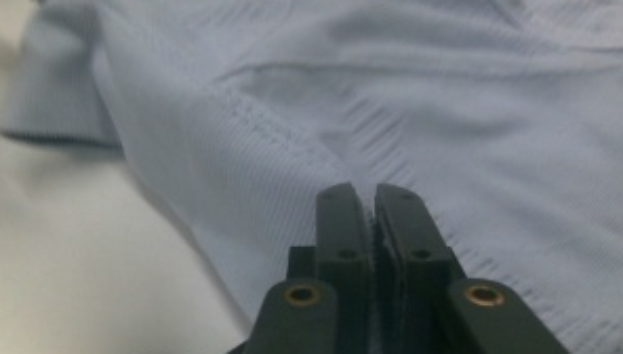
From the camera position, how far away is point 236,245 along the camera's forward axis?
0.490 feet

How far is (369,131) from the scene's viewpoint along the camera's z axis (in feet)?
0.596

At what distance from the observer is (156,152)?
0.175 meters

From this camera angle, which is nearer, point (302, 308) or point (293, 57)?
point (302, 308)

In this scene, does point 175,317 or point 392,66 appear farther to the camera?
point 392,66

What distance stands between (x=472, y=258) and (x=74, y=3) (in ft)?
0.602

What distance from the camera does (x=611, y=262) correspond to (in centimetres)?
13.6

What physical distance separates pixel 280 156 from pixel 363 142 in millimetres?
55

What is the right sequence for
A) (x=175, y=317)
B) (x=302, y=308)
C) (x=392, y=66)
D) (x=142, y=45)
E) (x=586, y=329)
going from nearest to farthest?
(x=302, y=308), (x=586, y=329), (x=175, y=317), (x=142, y=45), (x=392, y=66)

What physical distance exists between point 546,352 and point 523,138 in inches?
5.28

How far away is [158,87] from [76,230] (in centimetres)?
6.2

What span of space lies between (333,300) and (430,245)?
0.075ft

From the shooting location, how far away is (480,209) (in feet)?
0.515

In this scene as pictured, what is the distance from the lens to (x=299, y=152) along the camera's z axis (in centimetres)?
13.7

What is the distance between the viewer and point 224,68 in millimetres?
183

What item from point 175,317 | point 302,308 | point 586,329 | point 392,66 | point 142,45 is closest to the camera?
point 302,308

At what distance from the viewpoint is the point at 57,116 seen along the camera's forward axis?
0.638ft

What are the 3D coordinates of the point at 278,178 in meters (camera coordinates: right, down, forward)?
(-0.009, 0.000, 0.130)

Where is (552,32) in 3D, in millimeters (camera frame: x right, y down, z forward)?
(113, -68, 213)

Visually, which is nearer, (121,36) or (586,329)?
(586,329)

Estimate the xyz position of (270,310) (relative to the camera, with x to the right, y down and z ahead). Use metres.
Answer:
(-0.006, 0.020, 0.067)

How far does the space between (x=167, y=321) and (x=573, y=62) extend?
196 millimetres

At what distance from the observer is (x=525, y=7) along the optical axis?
0.719 ft
